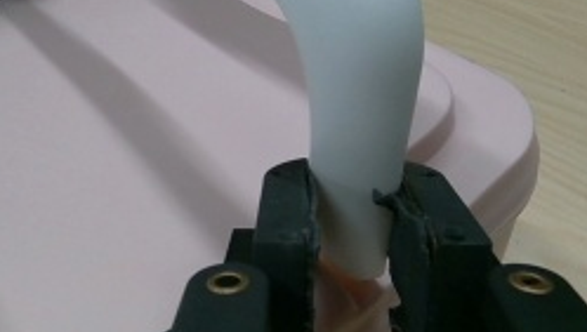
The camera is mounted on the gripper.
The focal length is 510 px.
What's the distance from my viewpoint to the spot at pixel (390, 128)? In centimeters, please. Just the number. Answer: 8.8
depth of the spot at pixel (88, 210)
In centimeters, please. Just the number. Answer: 15.7
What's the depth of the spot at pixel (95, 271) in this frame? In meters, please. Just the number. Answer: 0.131
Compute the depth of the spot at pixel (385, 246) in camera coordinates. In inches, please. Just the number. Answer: 4.0
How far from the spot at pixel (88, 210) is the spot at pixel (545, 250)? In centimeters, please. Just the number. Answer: 23.3
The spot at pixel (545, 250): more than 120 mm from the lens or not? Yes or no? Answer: yes
